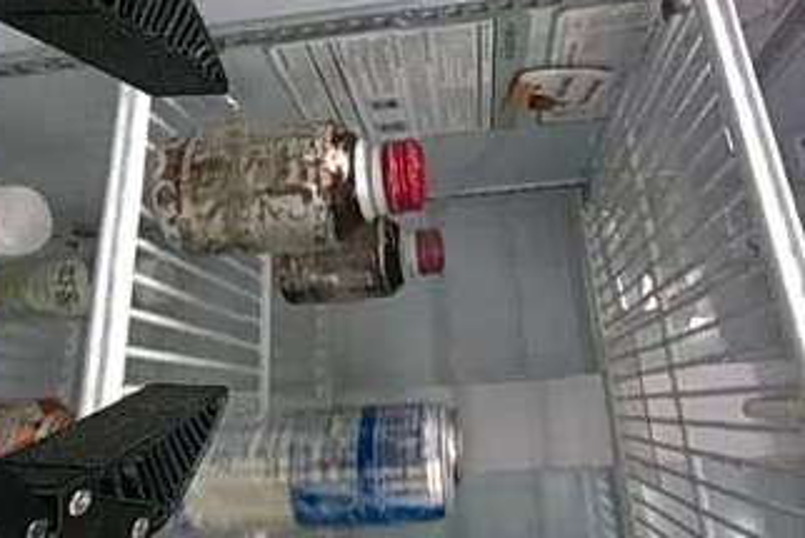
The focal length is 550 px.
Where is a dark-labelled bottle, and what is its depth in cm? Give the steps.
Position in the image: (358, 271)
Edges: (284, 293), (441, 235)
Apparent span = √((441 − 284)² + (293 − 235)²) = 167 px
True span ≈ 12.8 cm
Distance from the camera = focal length × true span ÷ apparent span = 550 × 12.8 ÷ 167 = 42.2 cm
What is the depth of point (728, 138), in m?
0.23
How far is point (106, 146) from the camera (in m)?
0.42
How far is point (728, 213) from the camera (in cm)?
27.3
